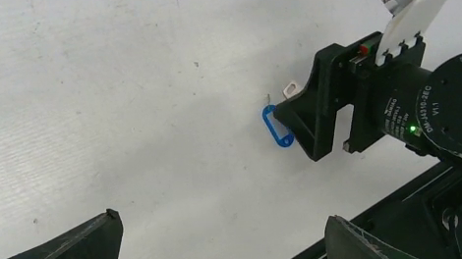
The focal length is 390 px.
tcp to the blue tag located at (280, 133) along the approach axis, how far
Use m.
0.215 m

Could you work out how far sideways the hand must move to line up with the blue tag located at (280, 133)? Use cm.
5.1 cm to the right

